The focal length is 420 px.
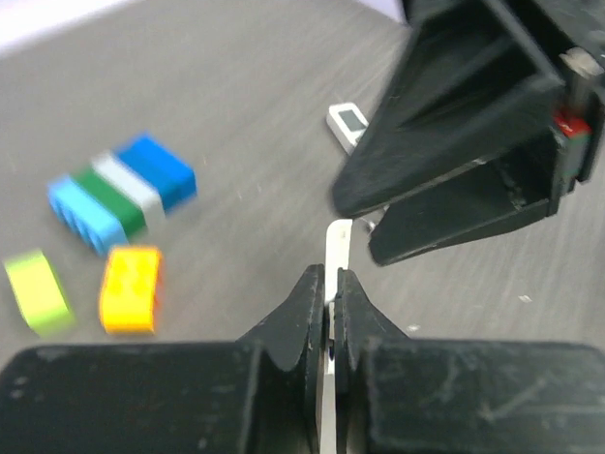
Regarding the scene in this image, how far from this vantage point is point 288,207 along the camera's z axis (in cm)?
42.1

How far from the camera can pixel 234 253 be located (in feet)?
1.26

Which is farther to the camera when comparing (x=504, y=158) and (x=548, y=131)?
(x=504, y=158)

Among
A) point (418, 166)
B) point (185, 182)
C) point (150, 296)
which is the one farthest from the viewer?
point (185, 182)

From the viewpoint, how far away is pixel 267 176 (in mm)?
441

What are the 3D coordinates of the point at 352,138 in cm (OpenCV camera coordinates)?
(5.8, -10.1, 47.7)

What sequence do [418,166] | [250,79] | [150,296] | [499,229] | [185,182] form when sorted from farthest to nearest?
[250,79]
[185,182]
[150,296]
[499,229]
[418,166]

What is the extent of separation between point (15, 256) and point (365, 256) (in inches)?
11.70

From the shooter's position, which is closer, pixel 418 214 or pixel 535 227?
pixel 418 214

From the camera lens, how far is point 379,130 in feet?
0.50

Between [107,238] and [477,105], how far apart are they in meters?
0.31

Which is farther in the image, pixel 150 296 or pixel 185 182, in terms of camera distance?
pixel 185 182

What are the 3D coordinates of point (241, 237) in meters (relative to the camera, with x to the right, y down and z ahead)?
(-0.056, 0.010, 0.394)

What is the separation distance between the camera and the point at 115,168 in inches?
15.10

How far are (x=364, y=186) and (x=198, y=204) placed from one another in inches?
11.44

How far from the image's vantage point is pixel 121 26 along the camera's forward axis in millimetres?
566

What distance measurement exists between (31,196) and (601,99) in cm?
43.3

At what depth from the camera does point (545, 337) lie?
365 millimetres

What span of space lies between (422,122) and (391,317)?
0.25 m

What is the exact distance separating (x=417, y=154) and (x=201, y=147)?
0.35 metres

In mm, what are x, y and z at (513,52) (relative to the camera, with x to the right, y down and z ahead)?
(67, -56, 128)

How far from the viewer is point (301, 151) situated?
470 millimetres

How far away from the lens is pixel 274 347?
80 mm
